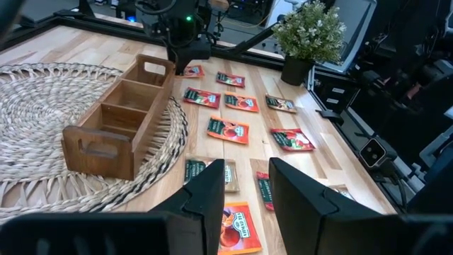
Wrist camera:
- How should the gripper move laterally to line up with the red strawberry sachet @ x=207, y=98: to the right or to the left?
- left
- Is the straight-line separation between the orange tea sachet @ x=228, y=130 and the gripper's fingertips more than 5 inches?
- yep
